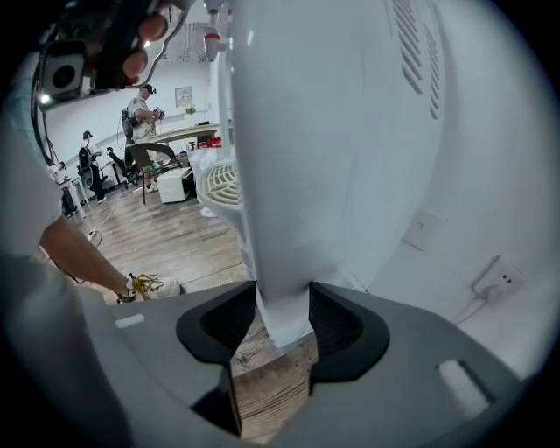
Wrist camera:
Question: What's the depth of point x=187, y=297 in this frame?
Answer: 6.5 cm.

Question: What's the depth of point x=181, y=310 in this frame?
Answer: 5.2 cm.

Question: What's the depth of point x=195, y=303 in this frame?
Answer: 6.1 cm.

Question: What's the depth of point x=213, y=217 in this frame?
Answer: 86.7 cm.

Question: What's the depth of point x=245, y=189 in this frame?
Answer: 6.3 cm.

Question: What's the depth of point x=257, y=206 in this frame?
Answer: 6.6 cm.

